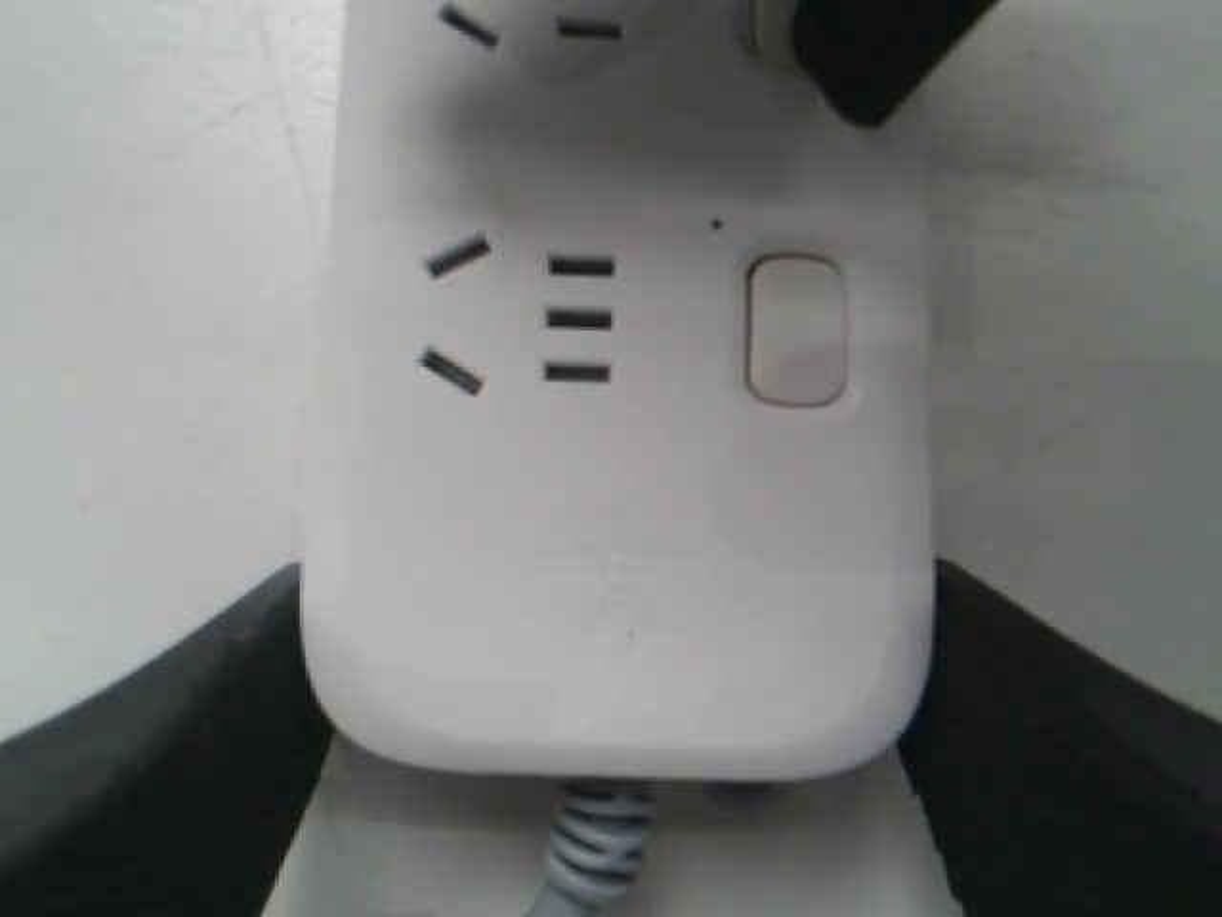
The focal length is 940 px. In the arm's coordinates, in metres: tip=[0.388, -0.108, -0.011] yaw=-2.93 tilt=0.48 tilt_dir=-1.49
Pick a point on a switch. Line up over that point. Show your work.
Switch: pixel (795, 291)
Spot straight below the gripper: (620, 666)
Error right in the image ≈ 0.020 m
Error up in the image ≈ 0.045 m
Image right, in the arm's axes = (cos(yaw), sin(yaw)) = (cos(-2.93), sin(-2.93)) = (-0.978, -0.210)
Image up, in the arm's axes = (-sin(yaw), cos(yaw)) = (0.210, -0.978)
Move = error right × image right + error up × image up = 0.020 × (-0.978, -0.210) + 0.045 × (0.210, -0.978) = (-0.010, -0.048) m
New position = tip + move = (0.388, -0.108) + (-0.010, -0.048) = (0.378, -0.156) m
Distance to move = √((-0.010)² + (-0.048)²) = 0.049 m
Lined up before the move (within 0.02 m)? 0.049 ≥ 0.02, so no
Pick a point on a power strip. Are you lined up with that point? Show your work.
Power strip: pixel (617, 488)
Spot straight below the gripper: (620, 666)
Error right in the image ≈ -0.001 m
Error up in the image ≈ 0.022 m
Image right, in the arm's axes = (cos(yaw), sin(yaw)) = (cos(-2.93), sin(-2.93)) = (-0.978, -0.210)
Image up, in the arm's axes = (-sin(yaw), cos(yaw)) = (0.210, -0.978)
Move = error right × image right + error up × image up = -0.001 × (-0.978, -0.210) + 0.022 × (0.210, -0.978) = (0.006, -0.021) m
New position = tip + move = (0.388, -0.108) + (0.006, -0.021) = (0.394, -0.129) m
Distance to move = √(0.006² + (-0.021)²) = 0.022 m
Lined up (within 0.02 m)? 0.022 ≥ 0.02, so no
